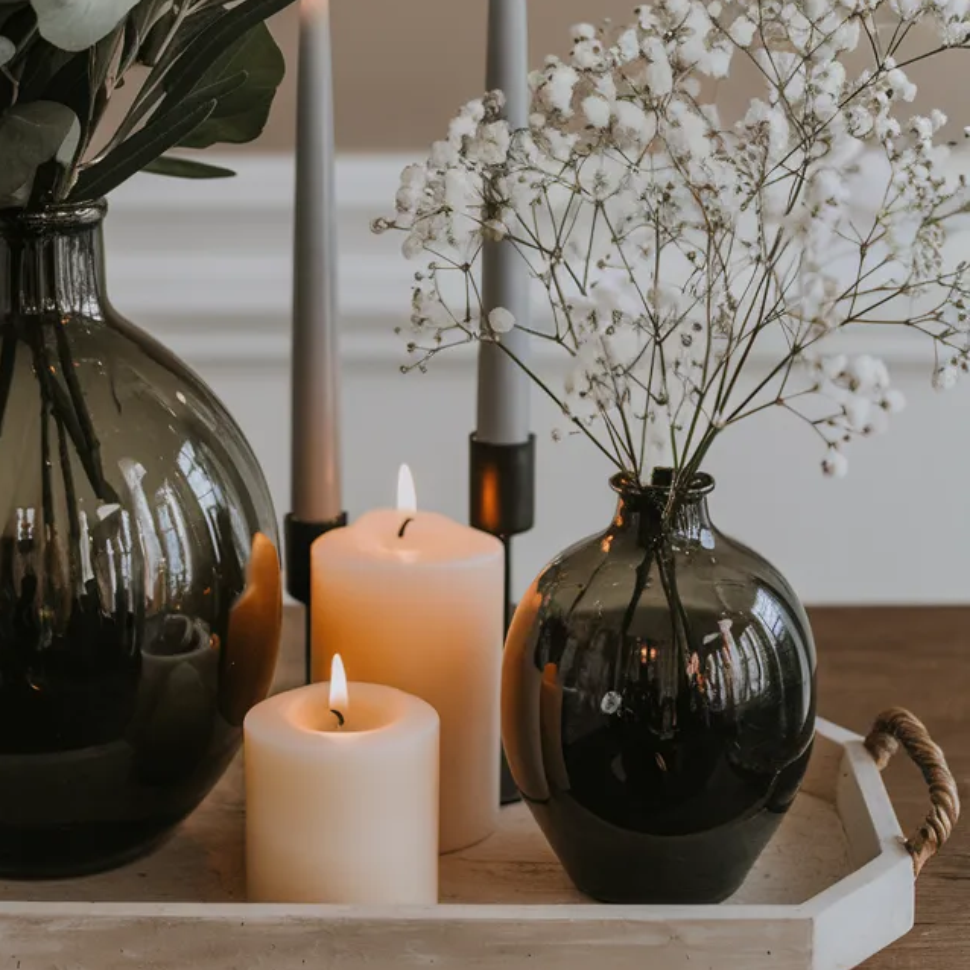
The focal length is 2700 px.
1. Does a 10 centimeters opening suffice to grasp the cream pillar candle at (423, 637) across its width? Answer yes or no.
yes
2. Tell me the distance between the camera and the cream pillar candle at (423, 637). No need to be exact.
107 centimeters
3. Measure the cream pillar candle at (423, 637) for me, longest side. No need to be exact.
13 centimeters
